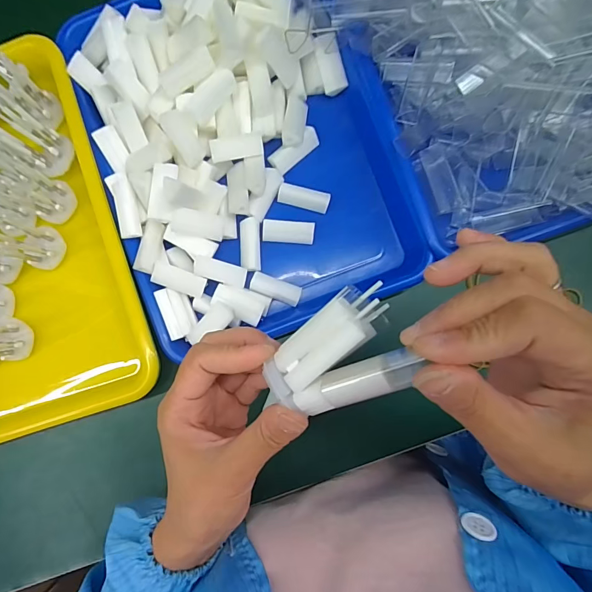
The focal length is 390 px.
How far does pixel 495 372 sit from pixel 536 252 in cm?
7.3

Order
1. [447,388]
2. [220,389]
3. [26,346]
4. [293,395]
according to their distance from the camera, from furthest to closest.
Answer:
[26,346], [220,389], [293,395], [447,388]

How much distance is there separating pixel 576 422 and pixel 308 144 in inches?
11.46

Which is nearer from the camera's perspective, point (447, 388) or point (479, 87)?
point (447, 388)

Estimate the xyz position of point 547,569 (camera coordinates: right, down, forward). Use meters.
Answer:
(0.142, 0.159, 0.227)

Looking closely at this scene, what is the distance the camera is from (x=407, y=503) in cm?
27.9

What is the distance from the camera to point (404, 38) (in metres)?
0.34

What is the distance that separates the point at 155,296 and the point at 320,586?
0.805ft

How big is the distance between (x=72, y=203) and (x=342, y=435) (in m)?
0.33

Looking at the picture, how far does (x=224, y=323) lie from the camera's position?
0.32 m

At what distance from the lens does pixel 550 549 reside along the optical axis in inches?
10.10

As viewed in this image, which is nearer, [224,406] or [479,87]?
[224,406]

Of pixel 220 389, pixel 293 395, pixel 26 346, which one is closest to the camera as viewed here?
pixel 293 395

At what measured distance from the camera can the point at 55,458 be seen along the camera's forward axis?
336mm

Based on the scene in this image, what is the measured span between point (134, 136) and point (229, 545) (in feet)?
1.12

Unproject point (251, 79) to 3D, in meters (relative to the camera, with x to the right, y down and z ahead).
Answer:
(-0.042, -0.181, 0.351)

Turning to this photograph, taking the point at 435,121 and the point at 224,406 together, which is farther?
the point at 435,121

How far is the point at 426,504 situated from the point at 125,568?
0.692 ft

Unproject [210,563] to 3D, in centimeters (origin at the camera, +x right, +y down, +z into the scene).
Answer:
(-5.9, 18.5, 24.5)

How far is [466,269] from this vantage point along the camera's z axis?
0.614 ft

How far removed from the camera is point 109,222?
0.33 metres

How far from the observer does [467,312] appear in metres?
0.17

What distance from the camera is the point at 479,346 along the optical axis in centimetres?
15.8
